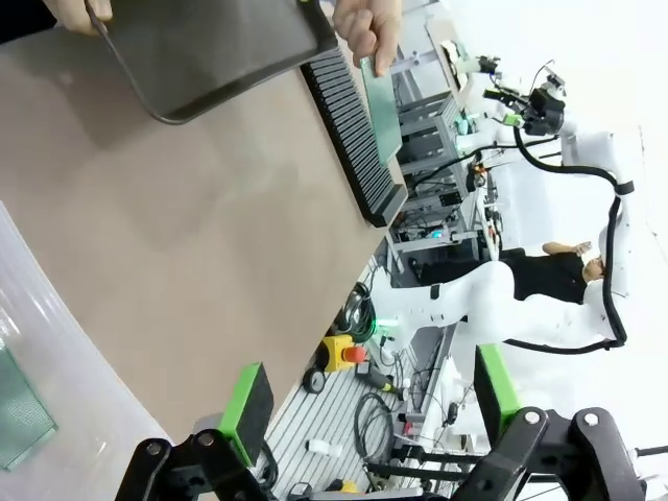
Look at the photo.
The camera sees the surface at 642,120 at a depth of 3053 mm.
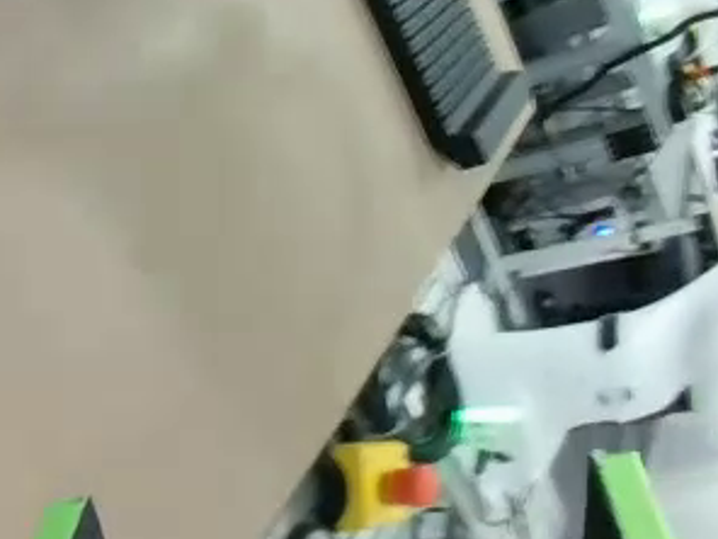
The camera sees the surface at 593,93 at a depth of 2620 mm.
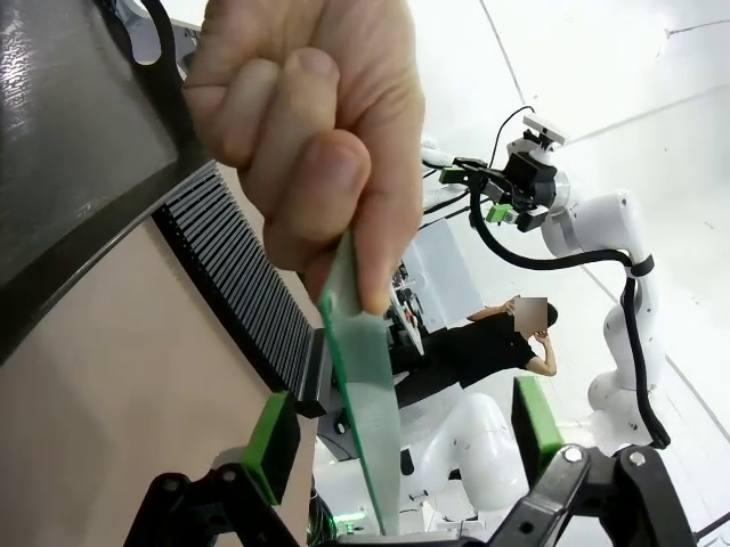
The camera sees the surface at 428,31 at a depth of 3447 mm.
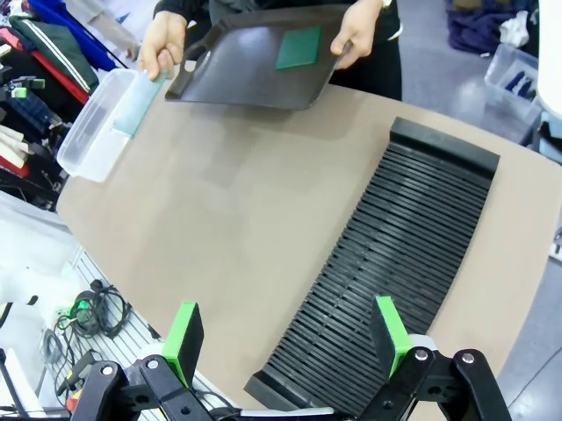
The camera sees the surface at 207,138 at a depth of 674 mm.
